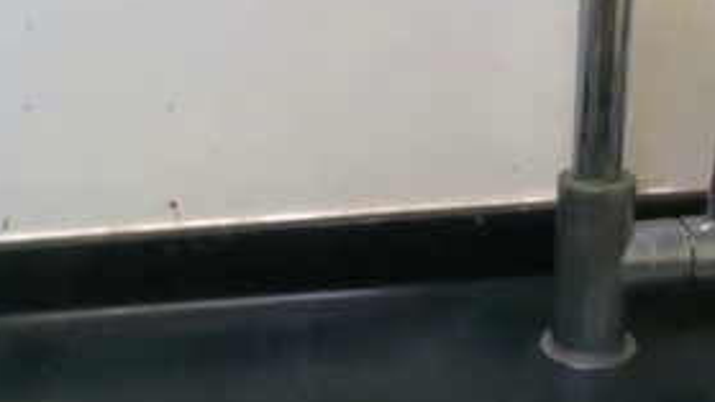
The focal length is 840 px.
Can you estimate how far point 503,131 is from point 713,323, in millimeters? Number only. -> 161
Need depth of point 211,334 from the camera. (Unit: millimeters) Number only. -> 477
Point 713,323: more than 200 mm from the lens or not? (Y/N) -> Y
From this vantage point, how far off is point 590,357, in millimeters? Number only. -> 428
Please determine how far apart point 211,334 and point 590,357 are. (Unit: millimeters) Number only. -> 210
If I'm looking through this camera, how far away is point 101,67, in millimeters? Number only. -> 473
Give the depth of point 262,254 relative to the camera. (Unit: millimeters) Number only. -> 497
